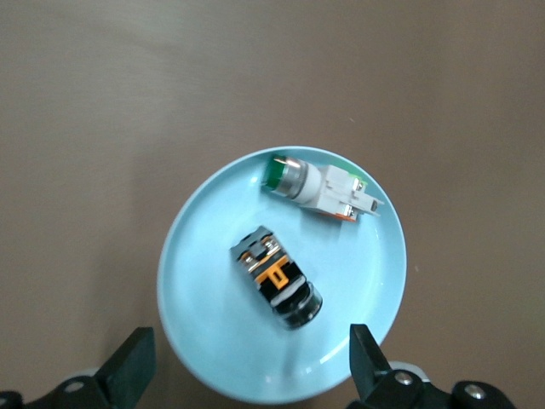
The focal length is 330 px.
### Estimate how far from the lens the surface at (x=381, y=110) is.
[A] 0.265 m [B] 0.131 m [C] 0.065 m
A

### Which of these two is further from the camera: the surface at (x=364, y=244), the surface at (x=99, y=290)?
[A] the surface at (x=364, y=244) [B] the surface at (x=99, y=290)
A

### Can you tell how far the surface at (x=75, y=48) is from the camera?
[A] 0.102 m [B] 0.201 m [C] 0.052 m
B

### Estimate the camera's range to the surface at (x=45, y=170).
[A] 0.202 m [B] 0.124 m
A

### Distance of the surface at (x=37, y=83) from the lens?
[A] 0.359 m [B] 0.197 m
B

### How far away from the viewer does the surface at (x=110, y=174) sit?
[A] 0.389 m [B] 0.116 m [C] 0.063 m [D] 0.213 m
D

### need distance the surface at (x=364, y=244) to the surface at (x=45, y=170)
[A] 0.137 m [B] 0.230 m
B

